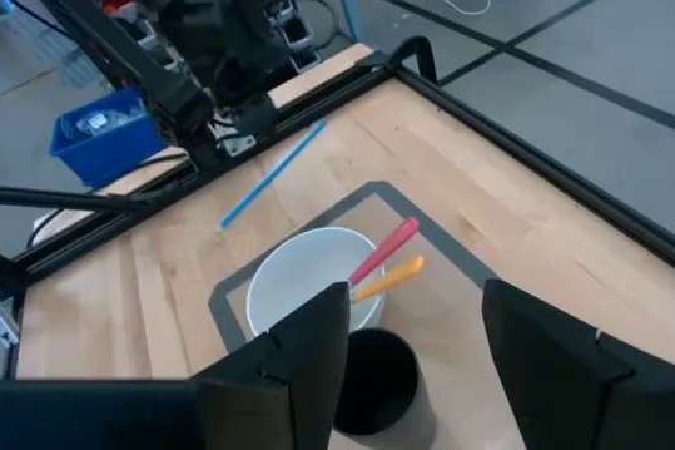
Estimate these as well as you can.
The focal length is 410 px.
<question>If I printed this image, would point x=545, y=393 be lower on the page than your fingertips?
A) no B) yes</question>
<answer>B</answer>
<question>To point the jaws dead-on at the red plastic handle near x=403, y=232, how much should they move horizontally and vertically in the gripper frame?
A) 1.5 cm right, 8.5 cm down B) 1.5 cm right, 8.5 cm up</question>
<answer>A</answer>
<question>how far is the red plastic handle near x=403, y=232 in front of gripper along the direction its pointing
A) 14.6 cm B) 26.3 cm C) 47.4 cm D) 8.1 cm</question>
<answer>B</answer>
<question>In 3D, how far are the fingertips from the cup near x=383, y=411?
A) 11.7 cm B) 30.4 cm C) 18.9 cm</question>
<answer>B</answer>
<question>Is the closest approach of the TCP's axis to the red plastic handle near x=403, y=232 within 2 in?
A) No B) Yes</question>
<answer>A</answer>
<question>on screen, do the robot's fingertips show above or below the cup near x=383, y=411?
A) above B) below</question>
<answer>A</answer>
